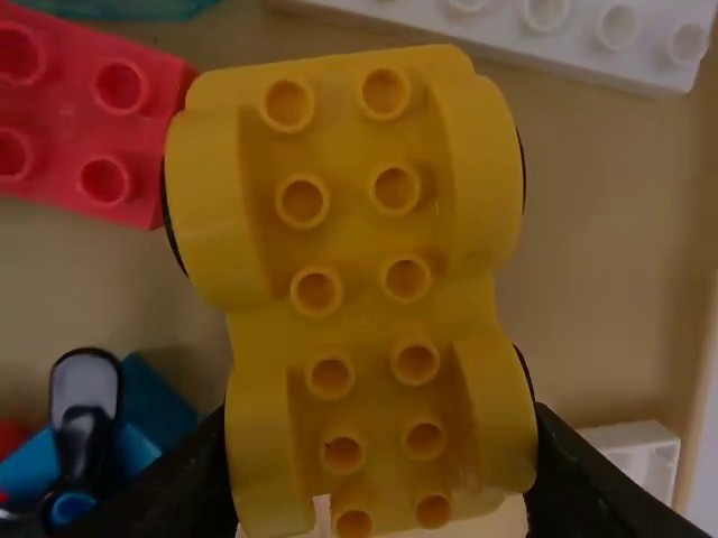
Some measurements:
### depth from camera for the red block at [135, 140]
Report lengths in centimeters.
About 8 centimeters.

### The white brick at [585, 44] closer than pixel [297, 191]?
no

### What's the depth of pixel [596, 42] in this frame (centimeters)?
Looks like 9 centimeters.

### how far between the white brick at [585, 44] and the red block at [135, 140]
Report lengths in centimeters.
Around 9 centimeters, point to point.

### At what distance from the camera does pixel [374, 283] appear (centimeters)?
About 8 centimeters.

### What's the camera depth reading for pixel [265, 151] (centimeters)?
Close to 7 centimeters.

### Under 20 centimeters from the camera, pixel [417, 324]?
yes

